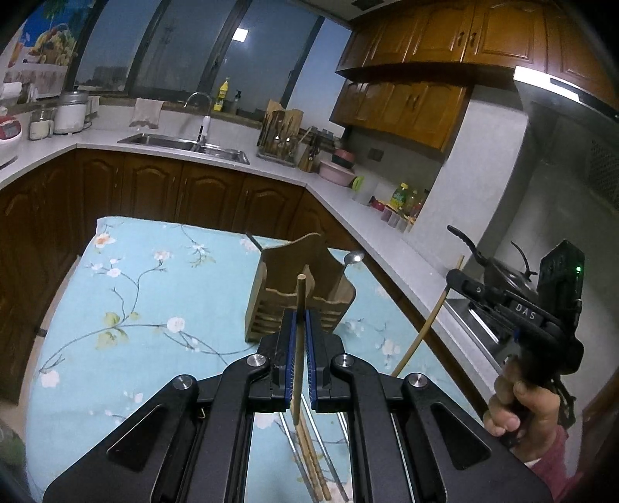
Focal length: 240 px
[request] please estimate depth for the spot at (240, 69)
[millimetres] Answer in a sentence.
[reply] The range from the camera to the spot at (240, 69) is 1412 millimetres.
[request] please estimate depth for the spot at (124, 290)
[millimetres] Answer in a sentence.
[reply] The range from the camera to the spot at (124, 290) is 339 millimetres.
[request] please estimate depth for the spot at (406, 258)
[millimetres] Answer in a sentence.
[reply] The range from the camera to the spot at (406, 258) is 848 millimetres.
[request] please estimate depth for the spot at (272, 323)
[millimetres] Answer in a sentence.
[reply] The range from the camera to the spot at (272, 323) is 354 millimetres.
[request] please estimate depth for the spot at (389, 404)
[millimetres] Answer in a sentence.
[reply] The range from the camera to the spot at (389, 404) is 64 millimetres.
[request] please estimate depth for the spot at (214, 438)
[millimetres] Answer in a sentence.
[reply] The range from the camera to the spot at (214, 438) is 45 millimetres.
